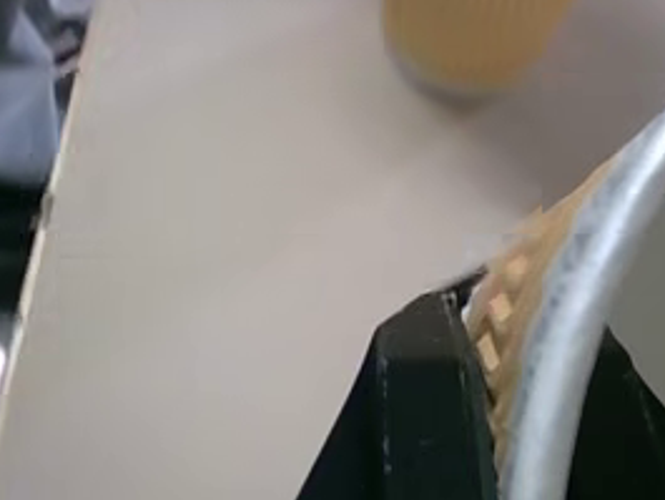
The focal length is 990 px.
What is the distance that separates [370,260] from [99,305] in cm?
7.7

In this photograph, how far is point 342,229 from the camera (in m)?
0.291

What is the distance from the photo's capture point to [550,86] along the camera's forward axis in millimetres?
323

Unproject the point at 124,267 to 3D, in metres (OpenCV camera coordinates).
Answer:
(-0.058, 0.005, 0.278)

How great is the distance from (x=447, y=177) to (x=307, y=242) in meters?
0.050

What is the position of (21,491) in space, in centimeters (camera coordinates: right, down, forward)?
(-7.6, 5.9, 24.7)

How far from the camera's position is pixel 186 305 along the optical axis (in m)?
0.275

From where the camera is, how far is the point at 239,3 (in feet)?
1.071

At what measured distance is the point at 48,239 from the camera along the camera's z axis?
28.0 cm

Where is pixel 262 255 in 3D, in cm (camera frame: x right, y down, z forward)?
(-2.0, 0.1, 28.5)

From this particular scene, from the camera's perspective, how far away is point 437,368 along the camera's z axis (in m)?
0.073

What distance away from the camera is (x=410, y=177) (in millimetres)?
302

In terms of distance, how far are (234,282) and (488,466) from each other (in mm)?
217

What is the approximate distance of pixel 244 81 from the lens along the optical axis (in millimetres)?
312

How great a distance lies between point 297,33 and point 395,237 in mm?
80

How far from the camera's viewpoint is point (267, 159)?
30.0cm

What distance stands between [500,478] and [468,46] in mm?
244
